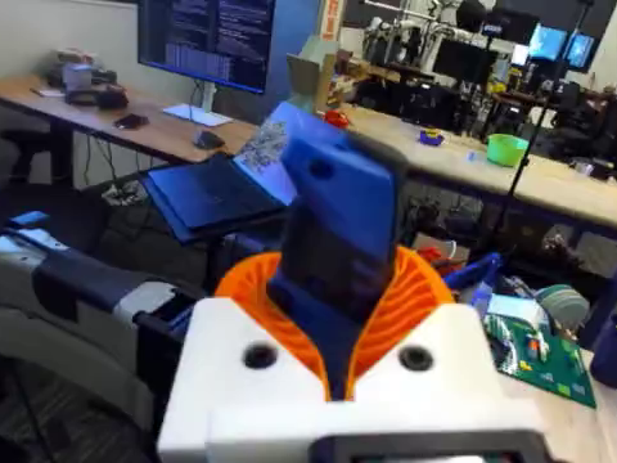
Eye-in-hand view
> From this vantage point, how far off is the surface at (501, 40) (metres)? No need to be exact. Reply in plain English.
Around 6.4 meters.
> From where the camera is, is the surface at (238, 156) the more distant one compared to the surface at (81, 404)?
no
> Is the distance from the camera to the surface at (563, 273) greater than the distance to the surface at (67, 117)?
yes
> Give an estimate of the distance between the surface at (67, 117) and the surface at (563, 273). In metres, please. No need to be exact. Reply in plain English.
They're about 2.1 meters apart.
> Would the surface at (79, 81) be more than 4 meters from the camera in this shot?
no
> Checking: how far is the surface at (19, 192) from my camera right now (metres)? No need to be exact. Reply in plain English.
Depth: 1.8 meters.
